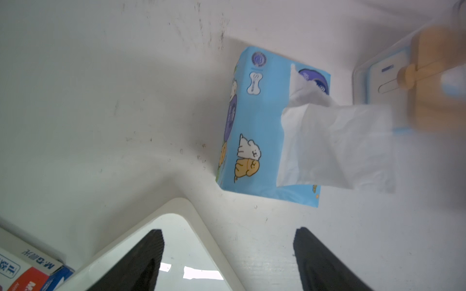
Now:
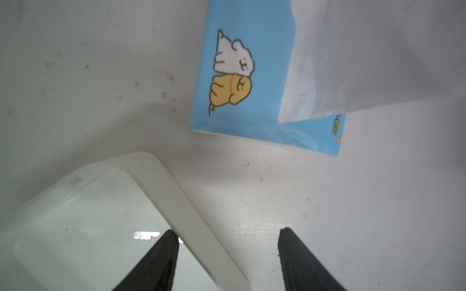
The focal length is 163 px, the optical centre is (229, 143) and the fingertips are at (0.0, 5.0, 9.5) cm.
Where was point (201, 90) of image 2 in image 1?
[229, 167]
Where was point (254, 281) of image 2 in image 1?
out of view
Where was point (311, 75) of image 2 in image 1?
[295, 159]
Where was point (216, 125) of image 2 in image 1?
[238, 188]
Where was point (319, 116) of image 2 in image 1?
[301, 183]
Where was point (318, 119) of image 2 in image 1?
[301, 185]
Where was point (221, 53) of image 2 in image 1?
[241, 146]
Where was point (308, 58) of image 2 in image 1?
[292, 149]
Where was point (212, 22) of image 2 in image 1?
[236, 128]
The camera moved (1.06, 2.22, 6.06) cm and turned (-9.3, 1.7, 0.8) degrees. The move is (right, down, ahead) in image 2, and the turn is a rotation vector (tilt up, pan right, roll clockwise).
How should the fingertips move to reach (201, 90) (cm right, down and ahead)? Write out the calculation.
Match in image 1: (229, 167)
Lens distortion: small, but non-square pixels can throw off triangulation
Depth by eye ≈ 8.5 cm
Right of the camera ≈ -1.5 cm
Down from the camera ≈ -2.6 cm
From the fingertips = (right, down, depth) - fingertips = (-1.5, -2.6, 8.5) - (0.0, 5.0, 9.5) = (-1.5, -7.6, -1.0) cm
Between the fingers? no
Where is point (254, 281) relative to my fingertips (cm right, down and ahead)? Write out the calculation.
Match in image 1: out of view, so can't triangulate
Depth by eye ≈ 16.5 cm
Right of the camera ≈ 2.5 cm
Down from the camera ≈ 13.1 cm
From the fingertips = (right, down, depth) - fingertips = (2.5, 13.1, 16.5) - (0.0, 5.0, 9.5) = (2.5, 8.1, 7.0) cm
Between the fingers? no
